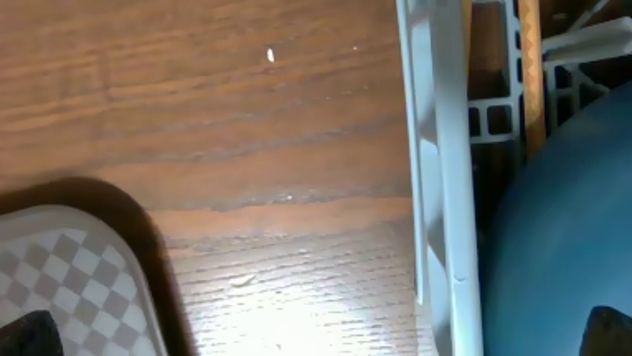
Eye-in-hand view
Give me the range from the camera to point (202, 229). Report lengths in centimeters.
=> 27.3 cm
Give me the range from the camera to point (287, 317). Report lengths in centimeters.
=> 27.4 cm
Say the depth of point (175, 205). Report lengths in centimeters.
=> 27.3 cm
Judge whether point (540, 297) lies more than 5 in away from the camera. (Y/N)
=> Y
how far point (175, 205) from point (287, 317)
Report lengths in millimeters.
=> 81 mm
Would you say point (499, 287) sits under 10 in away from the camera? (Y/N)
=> Y
